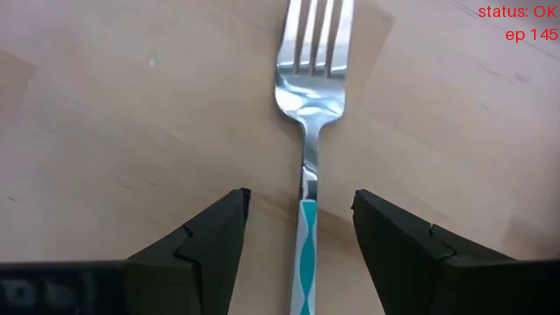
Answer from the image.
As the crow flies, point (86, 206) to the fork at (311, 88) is 0.10m.
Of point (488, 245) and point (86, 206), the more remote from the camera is point (488, 245).
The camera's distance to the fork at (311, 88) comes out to 0.11m.
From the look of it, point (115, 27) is 0.11m from the camera.
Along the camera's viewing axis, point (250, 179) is 0.11m out.
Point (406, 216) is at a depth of 0.08m.
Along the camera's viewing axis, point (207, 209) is 0.08m out.
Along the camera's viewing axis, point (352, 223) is 0.12m out.
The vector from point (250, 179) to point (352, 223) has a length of 0.05m.
